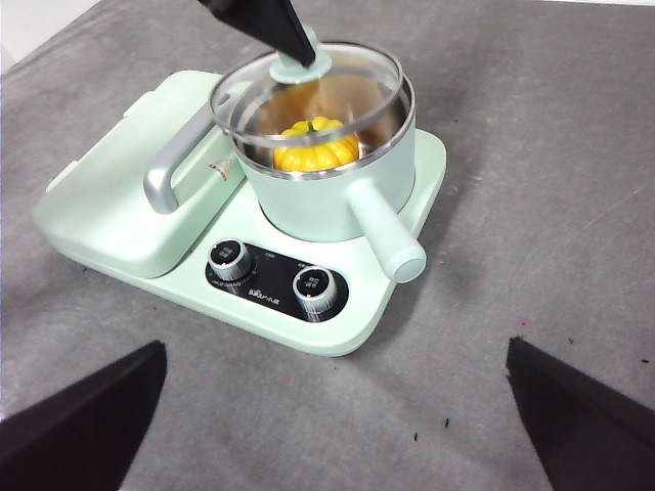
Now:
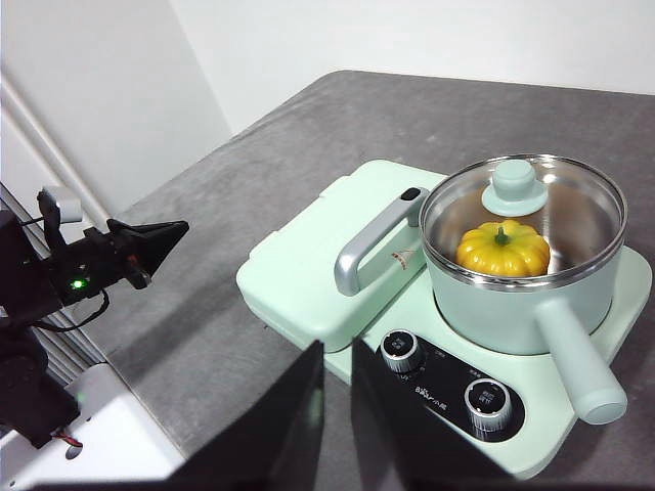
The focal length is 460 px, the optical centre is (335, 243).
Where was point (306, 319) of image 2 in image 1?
[124, 248]
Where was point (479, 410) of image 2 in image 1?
[308, 296]
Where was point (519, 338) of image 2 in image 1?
[336, 224]
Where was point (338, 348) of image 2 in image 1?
[166, 269]
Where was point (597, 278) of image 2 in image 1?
[394, 155]
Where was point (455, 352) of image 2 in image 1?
[284, 251]
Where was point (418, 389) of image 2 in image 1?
[251, 291]
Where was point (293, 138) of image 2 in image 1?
[89, 60]
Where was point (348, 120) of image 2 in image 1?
[152, 35]
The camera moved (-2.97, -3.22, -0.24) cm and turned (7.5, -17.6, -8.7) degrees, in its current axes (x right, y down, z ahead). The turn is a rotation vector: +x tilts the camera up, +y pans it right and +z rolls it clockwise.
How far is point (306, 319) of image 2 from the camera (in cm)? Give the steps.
In image 1: (124, 248)
Lens distortion: small
With the camera's turn undone = (124, 248) rotated by (-7.5, 17.6, 8.7) degrees = (274, 287)
Shift in x = 274 - 306 = -32 px
Pixels from centre = 274 - 335 = -61 px
Depth = (focal length * move right - pixels from centre * move ahead) / shift = (460 * (-2.97) - (-61) * (-0.24)) / (-32) = (-1366.2 - 14.64) / (-32) = -1380.84 / (-32) = 43.2 cm
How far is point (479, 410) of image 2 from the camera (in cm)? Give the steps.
In image 1: (308, 296)
Lens distortion: small
With the camera's turn undone = (308, 296) rotated by (-7.5, 17.6, 8.7) degrees = (439, 367)
Shift in y = 367 - 410 = -43 px
Pixels from centre = 367 - 243 = 124 px
Depth = (focal length * move down - pixels from centre * move ahead) / shift = (460 * (-3.22) - 124 * (-0.24)) / (-43) = (-1481.2 - (-29.76)) / (-43) = -1451.44 / (-43) = 33.8 cm
